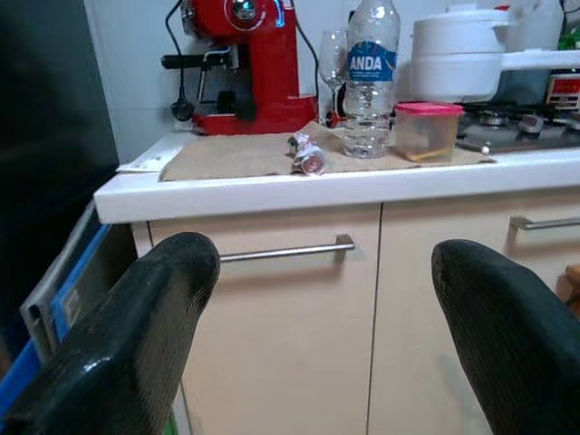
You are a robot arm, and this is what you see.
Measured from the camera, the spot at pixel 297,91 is 74.8 cm away.
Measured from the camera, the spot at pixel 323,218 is 45.9 cm away.
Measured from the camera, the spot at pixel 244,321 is 49.9 cm away.
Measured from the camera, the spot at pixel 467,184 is 46.0 cm away.
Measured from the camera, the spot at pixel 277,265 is 47.4 cm away.
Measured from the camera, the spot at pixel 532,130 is 53.0 cm away.
